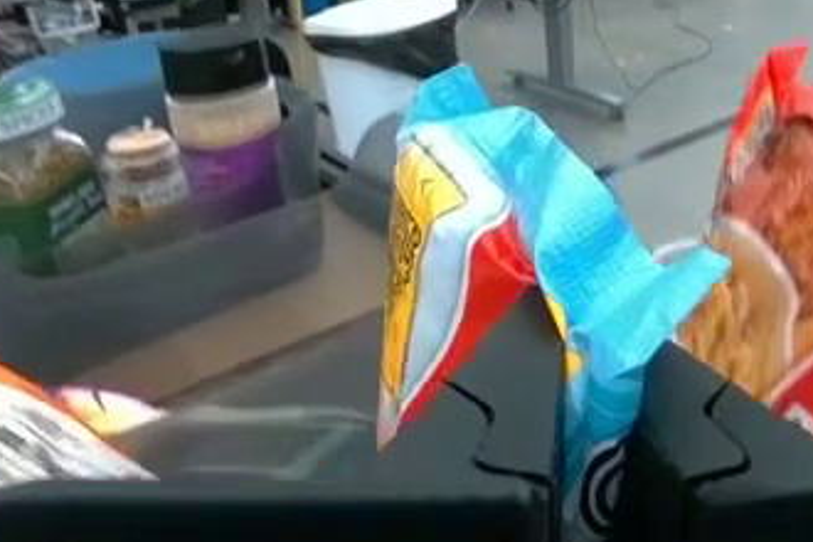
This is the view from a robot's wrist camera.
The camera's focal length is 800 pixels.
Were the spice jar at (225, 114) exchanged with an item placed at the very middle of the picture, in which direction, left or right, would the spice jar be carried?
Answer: right
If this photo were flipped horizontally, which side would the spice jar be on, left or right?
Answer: right
